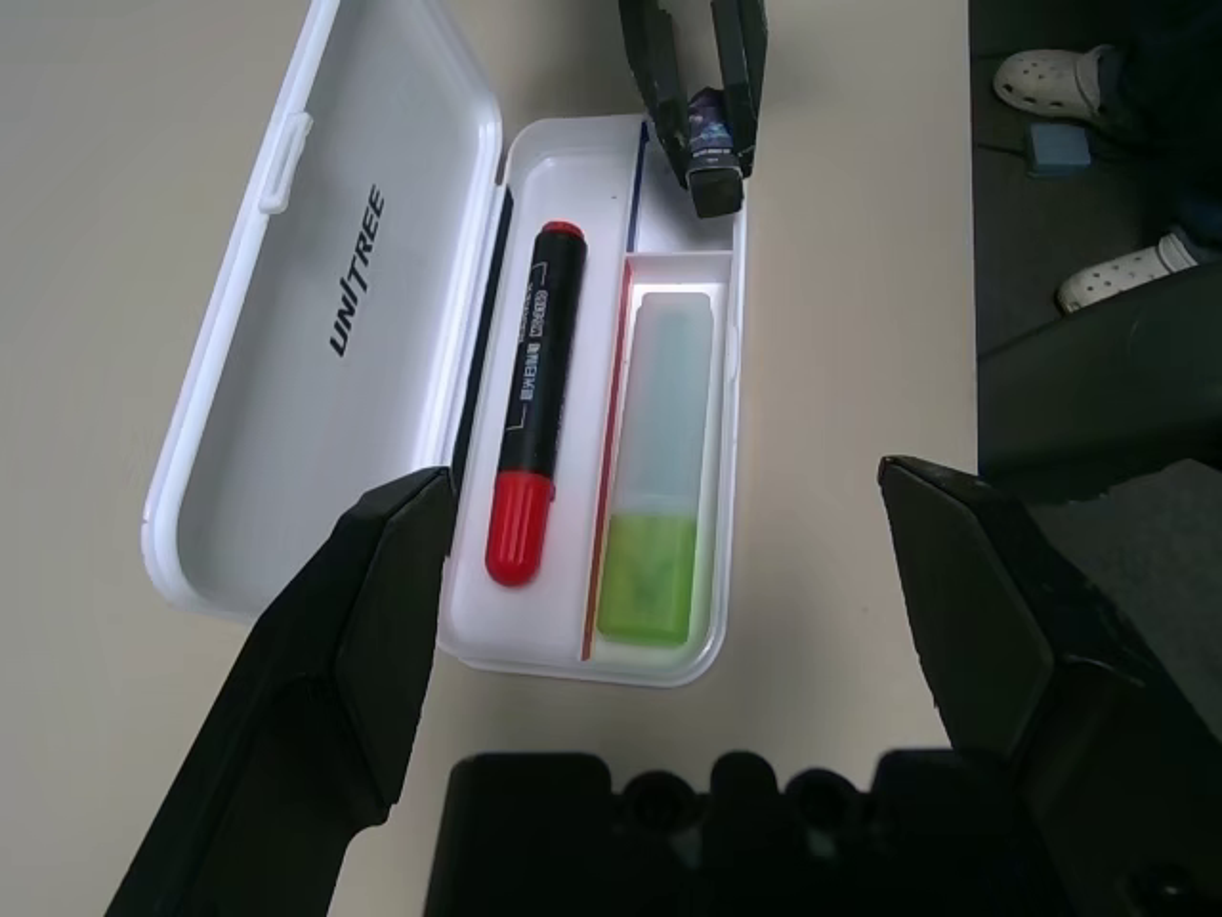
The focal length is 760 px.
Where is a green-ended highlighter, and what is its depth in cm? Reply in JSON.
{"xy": [655, 497], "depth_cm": 22.8}
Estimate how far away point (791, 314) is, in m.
0.249
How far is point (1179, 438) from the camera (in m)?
0.351
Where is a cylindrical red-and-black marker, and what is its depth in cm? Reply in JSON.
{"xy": [524, 491], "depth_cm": 22.7}
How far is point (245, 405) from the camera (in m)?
0.169
